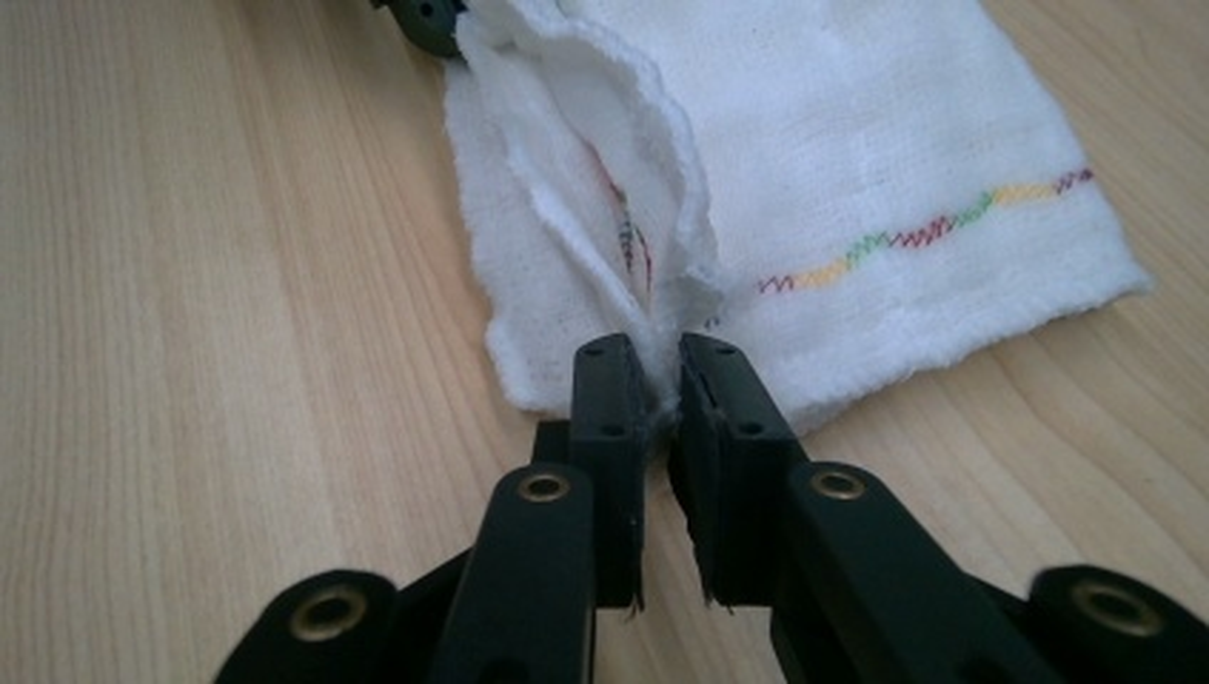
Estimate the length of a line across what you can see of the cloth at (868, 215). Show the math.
True span ≈ 15.0 cm
Opposite edges: (466, 215), (1113, 215)
Span in the image = 1113 − 466 = 647 px
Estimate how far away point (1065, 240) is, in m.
0.141
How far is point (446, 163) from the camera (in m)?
0.163
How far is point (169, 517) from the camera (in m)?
0.119
